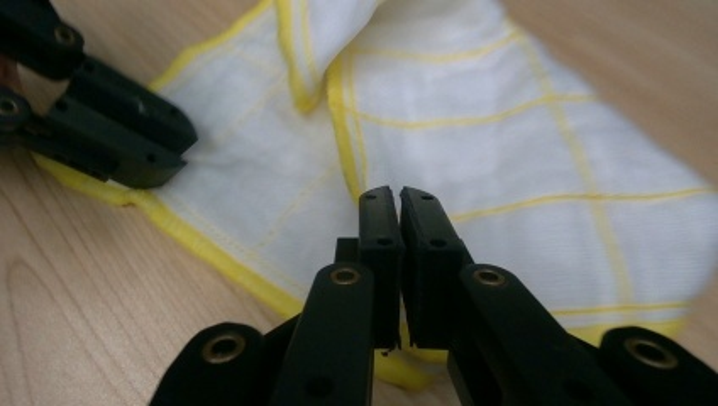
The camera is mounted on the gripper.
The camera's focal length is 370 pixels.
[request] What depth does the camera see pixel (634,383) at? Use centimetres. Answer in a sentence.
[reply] The range from the camera to pixel (634,383) is 5.0 cm.
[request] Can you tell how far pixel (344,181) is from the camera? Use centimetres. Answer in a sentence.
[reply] The camera's distance to pixel (344,181) comes out to 15.0 cm.
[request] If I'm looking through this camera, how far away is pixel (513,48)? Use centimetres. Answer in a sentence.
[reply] In this image, the depth of pixel (513,48) is roughly 17.2 cm.
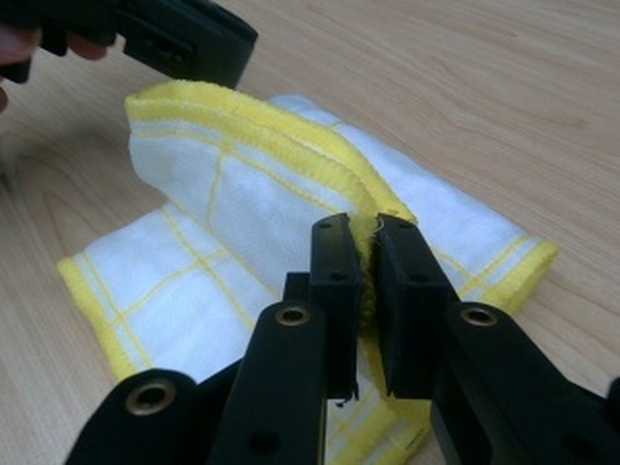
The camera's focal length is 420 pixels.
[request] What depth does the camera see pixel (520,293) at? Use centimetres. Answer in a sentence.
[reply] The range from the camera to pixel (520,293) is 13.9 cm.
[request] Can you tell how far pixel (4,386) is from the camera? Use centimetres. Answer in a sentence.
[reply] The camera's distance to pixel (4,386) comes out to 15.1 cm.
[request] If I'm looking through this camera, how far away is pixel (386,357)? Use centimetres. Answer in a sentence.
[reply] In this image, the depth of pixel (386,357) is roughly 8.2 cm.
